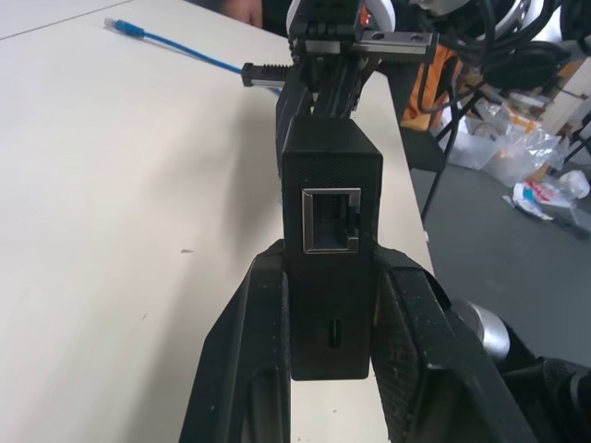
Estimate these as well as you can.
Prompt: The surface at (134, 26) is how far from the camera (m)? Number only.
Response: 0.43

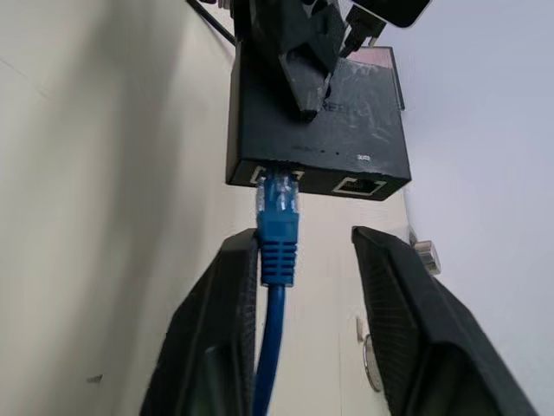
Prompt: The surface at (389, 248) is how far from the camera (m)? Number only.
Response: 0.08

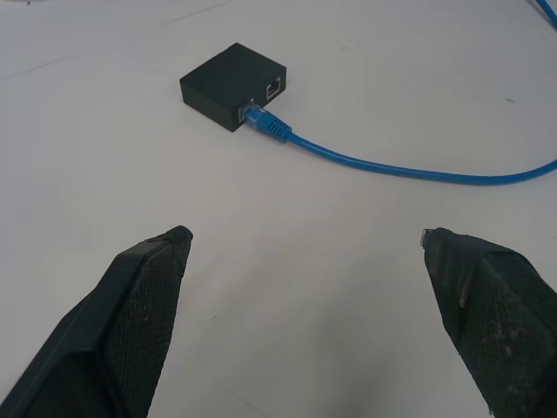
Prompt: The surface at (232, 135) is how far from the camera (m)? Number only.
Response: 0.21

